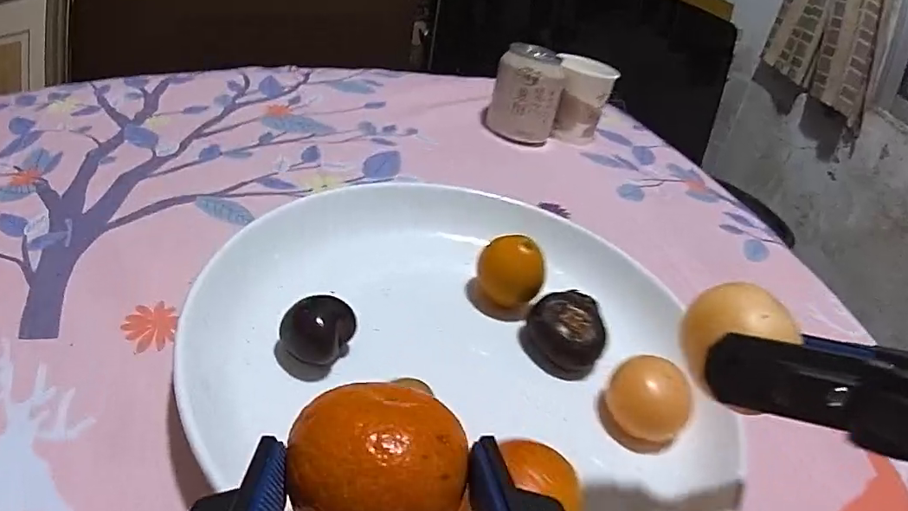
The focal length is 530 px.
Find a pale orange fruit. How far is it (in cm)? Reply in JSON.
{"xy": [649, 401], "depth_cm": 21.1}
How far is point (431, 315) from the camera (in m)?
0.27
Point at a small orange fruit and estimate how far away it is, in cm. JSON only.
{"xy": [510, 270], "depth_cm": 26.1}
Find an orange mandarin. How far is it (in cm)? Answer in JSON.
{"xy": [379, 464], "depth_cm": 10.8}
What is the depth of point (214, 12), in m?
1.04
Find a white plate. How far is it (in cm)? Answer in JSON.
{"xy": [383, 235], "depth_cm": 29.8}
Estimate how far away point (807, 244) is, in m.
1.18
